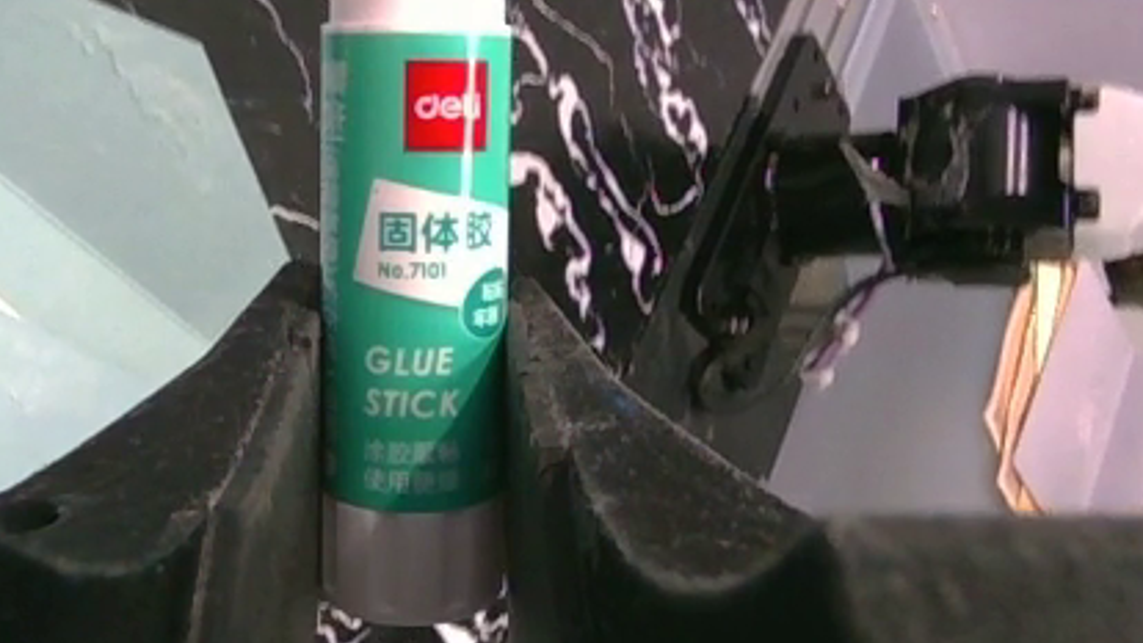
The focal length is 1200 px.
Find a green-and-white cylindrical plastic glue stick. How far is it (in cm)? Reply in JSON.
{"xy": [415, 37], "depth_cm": 11.6}
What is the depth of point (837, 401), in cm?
65.3
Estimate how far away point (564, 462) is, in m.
0.09
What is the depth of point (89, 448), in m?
0.09
